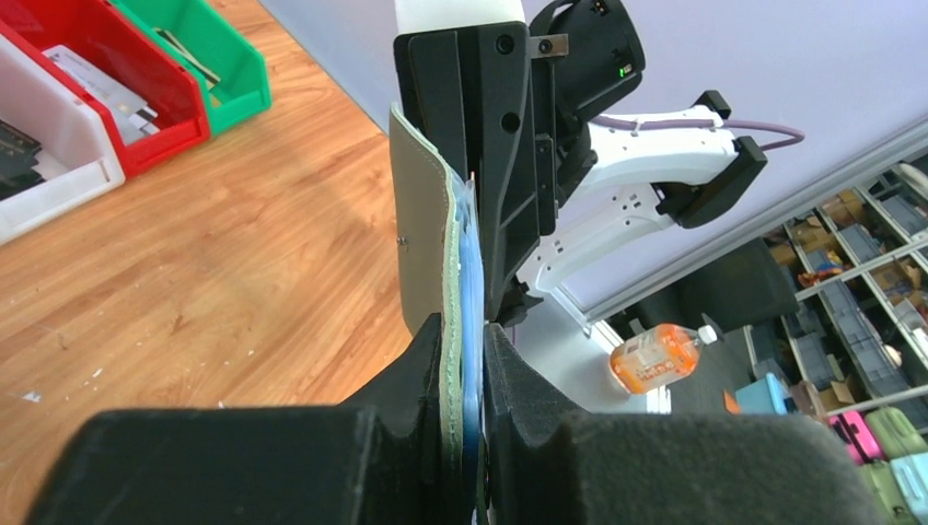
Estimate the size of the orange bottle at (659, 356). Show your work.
Real span ~ 20.5 cm
Edges: (615, 378), (713, 331)
Span in the image = sqrt((713 - 615)**2 + (378 - 331)**2) = 109 px
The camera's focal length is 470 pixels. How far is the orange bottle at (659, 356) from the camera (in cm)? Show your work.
Depth = focal length * real span / span in the image = 470 * 20.5 / 109 = 88.4 cm
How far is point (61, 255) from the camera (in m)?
0.41
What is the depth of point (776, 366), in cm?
417.2
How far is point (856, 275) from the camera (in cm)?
422.9
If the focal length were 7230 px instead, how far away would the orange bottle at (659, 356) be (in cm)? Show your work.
Depth = focal length * real span / span in the image = 7230 * 20.5 / 109 = 1359.8 cm
